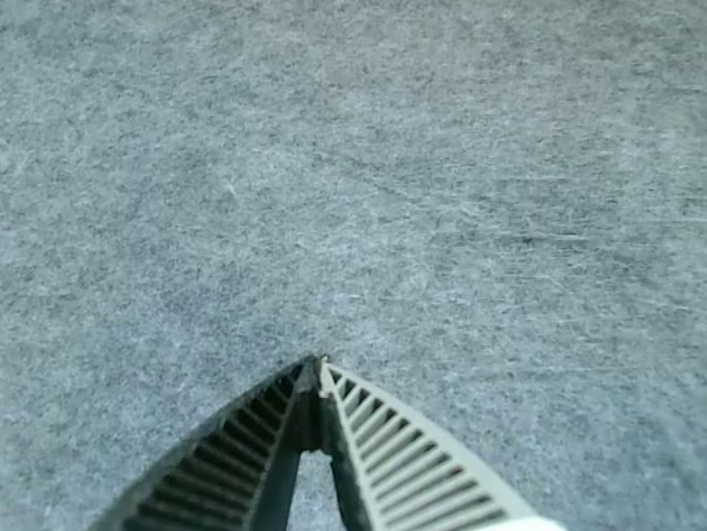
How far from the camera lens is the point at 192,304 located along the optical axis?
205 millimetres

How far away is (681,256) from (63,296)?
21.3 centimetres

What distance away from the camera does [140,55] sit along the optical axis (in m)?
0.268

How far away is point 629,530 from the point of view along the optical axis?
15.7 cm

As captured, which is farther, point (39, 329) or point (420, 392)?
point (39, 329)

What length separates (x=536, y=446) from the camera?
0.558ft

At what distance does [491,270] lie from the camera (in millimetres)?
198

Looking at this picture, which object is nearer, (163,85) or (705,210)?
(705,210)

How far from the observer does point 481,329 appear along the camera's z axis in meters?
0.189

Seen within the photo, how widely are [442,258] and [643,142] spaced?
0.285 feet

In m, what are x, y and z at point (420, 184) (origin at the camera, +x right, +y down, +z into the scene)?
(0.025, -0.030, 0.218)

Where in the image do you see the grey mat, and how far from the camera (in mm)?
(459, 166), 220 mm

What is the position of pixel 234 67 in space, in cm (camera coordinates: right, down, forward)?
(-5.2, -8.6, 25.8)

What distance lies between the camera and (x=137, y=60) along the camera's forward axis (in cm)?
26.6

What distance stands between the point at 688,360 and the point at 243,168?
0.167m

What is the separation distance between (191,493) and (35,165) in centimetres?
20.2

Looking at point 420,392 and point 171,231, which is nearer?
point 420,392

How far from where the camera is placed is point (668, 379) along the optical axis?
0.175 m
